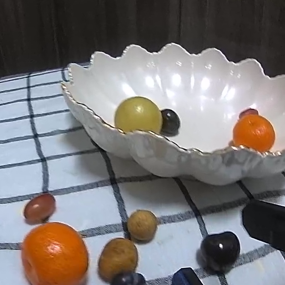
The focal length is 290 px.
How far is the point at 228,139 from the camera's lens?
313mm

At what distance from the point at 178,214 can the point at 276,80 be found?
0.246 meters

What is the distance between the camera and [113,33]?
0.739m

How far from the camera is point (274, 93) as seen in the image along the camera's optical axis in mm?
346

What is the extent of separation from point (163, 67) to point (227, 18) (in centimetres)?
30.6

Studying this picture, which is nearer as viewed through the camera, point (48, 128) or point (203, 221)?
point (203, 221)

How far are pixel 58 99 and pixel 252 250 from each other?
32.1cm

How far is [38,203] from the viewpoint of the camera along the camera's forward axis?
204mm

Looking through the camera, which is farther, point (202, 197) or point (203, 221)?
point (202, 197)

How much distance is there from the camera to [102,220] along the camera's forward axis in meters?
0.212

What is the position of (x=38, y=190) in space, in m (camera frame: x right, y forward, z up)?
(-0.091, 0.235, -0.041)

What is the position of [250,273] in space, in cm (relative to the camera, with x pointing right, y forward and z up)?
(8.1, 17.7, -8.7)

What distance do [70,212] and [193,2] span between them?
22.93 inches

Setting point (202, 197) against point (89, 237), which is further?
point (202, 197)

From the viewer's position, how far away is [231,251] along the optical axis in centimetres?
17.2

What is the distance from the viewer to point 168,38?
68.2cm

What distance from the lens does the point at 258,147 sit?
0.266m
